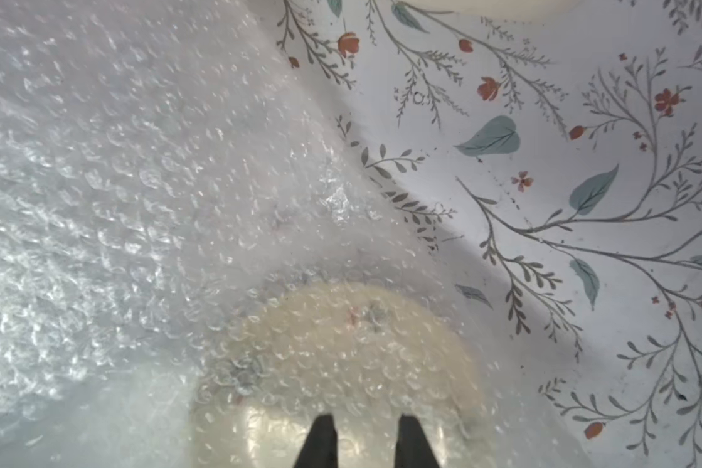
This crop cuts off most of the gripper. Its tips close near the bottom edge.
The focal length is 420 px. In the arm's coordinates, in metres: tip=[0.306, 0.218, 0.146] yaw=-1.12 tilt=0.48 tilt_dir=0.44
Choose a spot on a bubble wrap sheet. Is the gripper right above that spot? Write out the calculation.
Bubble wrap sheet: pixel (63, 180)
Spot straight below the gripper: (366, 307)
Gap right in the picture: about -0.136 m
Gap up in the picture: about 0.060 m
Picture right, in the arm's axes = (cos(yaw), sin(yaw)) = (cos(-1.12), sin(-1.12)) = (0.436, -0.900)
Picture up, in the arm's axes = (-sin(yaw), cos(yaw)) = (0.900, 0.436)
Move = gap right * picture right + gap up * picture up = -0.136 * (0.436, -0.900) + 0.060 * (0.900, 0.436) = (-0.005, 0.149) m
New position = tip + move = (0.306, 0.218) + (-0.005, 0.149) = (0.301, 0.367) m
Distance to move = sqrt((-0.005)^2 + 0.149^2) = 0.149 m
Lined up (within 0.02 m)? 0.149 >= 0.02, so no
